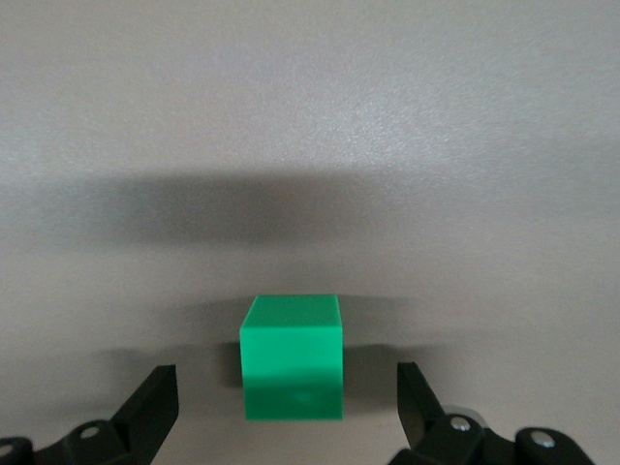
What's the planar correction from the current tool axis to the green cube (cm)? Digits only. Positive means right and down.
0.3, -2.9
